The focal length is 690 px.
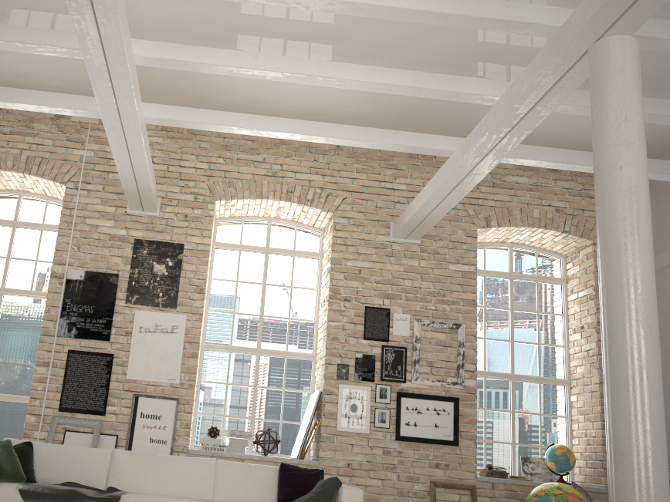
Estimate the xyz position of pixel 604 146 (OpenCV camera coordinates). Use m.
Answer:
(1.33, -0.52, 3.66)

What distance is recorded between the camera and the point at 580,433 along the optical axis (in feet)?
28.4

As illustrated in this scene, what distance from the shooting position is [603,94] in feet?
12.3

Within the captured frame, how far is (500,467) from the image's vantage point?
820 centimetres

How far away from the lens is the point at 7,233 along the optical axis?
324 inches

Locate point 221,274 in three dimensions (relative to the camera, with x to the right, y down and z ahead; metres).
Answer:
(-1.43, 0.29, 8.60)

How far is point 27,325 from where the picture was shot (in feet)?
26.2

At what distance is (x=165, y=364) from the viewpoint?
24.5 feet

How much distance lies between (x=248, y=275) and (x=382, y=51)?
3.26 meters

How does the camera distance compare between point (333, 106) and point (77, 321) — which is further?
point (333, 106)

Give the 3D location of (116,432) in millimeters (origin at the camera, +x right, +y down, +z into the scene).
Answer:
(-2352, 1976, 7191)

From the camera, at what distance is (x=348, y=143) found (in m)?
7.35

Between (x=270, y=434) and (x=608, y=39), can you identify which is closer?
(x=608, y=39)

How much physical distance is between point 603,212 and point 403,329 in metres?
4.69

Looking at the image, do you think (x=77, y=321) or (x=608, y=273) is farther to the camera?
(x=77, y=321)

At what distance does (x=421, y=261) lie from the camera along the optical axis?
8.39 metres

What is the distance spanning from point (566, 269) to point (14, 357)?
7.08 m

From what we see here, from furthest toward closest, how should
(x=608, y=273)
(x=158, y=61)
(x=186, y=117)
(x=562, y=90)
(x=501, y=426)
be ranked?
(x=501, y=426)
(x=186, y=117)
(x=158, y=61)
(x=562, y=90)
(x=608, y=273)

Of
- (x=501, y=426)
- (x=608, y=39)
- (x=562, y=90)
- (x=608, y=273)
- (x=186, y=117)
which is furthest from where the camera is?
(x=501, y=426)

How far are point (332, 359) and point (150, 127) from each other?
355 cm

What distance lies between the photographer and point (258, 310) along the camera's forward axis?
8562 mm

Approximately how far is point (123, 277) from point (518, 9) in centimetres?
489

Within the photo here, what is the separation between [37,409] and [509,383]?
5.66 metres
